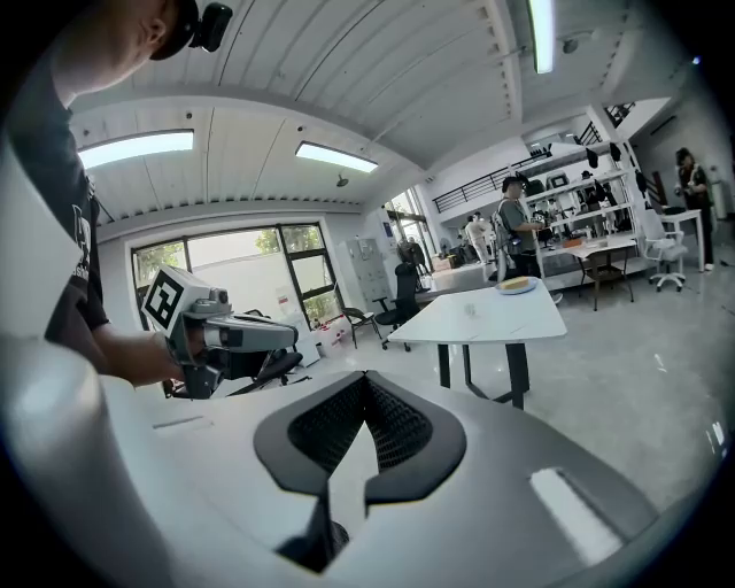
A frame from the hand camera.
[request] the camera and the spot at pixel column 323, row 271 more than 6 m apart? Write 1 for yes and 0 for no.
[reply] 0
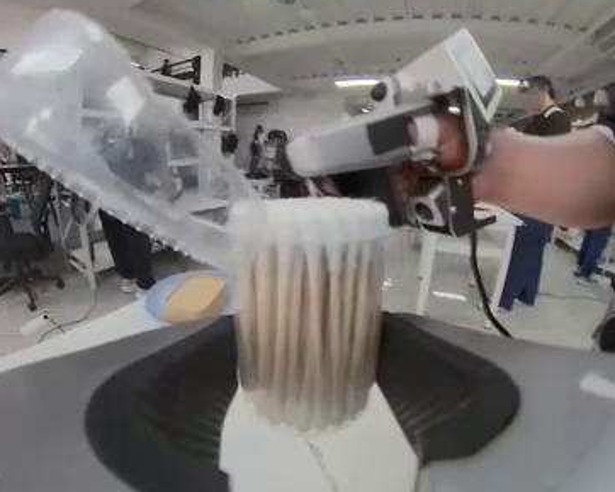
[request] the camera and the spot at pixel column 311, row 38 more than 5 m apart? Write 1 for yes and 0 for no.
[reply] 0
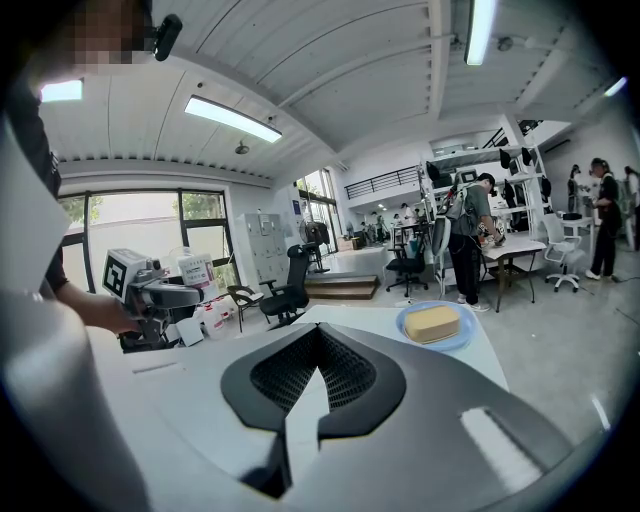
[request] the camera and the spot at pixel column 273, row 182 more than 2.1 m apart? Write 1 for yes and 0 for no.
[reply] 1
